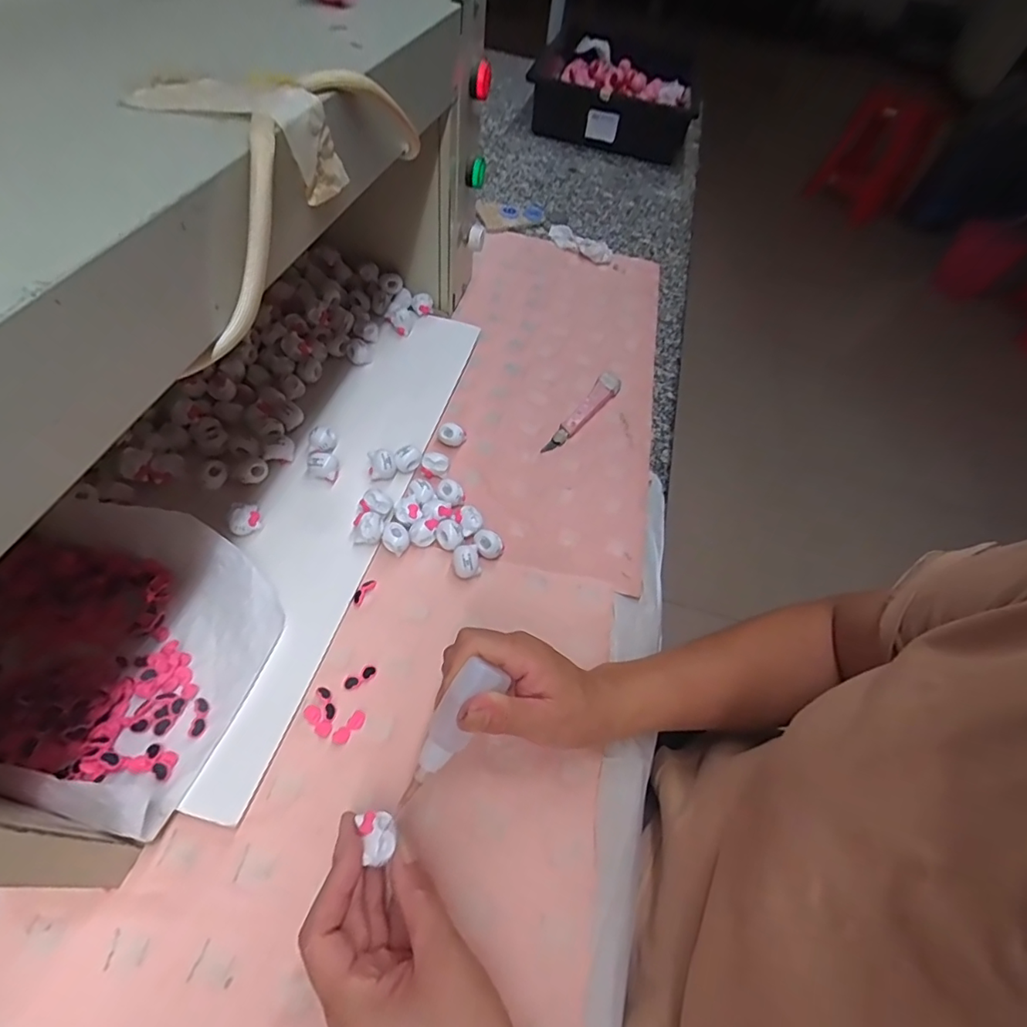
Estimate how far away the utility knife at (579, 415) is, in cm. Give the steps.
Opposite edges: (609, 372), (544, 453)
True size across the line of sight ≈ 11.0 cm
Size in the image = sqrt((609 - 544)^2 + (453 - 372)^2) = 104 px
Focal length ≈ 520 px
Distance from the camera = focal length * true size / size in the image = 520 * 11.0 / 104 = 55.0 cm
